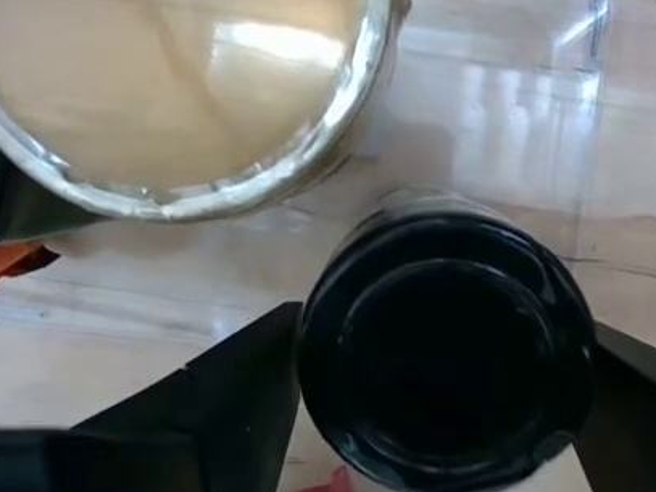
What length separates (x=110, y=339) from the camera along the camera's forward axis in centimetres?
20.4

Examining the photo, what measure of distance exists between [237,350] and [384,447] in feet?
0.09

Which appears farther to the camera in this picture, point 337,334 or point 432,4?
point 432,4

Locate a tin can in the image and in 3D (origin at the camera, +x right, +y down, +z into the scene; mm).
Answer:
(161,76), at (-21, -22, 69)

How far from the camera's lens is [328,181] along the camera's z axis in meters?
0.18

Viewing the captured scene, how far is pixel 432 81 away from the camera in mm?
173

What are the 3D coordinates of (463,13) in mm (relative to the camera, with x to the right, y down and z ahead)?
(45, -77, 169)

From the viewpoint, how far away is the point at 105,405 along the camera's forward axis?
20.8cm

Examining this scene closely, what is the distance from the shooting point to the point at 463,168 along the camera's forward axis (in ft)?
0.58

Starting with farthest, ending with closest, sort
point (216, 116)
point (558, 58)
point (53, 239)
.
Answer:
1. point (53, 239)
2. point (558, 58)
3. point (216, 116)

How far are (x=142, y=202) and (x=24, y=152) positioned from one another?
0.02m

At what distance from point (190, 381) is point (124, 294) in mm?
139

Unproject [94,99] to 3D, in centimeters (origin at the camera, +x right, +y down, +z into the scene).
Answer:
(-3.0, -1.9, 7.1)

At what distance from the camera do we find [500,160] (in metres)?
0.17

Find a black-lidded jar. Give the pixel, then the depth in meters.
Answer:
(445,347), 0.076 meters

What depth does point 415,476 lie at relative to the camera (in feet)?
0.26

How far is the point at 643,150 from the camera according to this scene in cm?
16.7

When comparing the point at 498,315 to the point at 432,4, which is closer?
the point at 498,315
